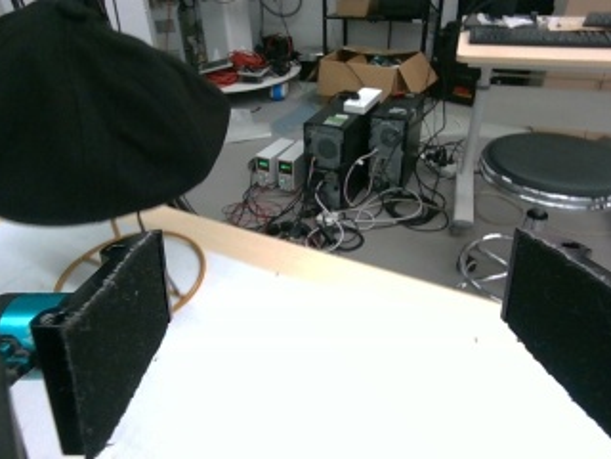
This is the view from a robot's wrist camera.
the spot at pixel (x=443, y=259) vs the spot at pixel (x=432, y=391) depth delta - 1.124 metres
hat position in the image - (x=67, y=115)
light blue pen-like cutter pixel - not in the image
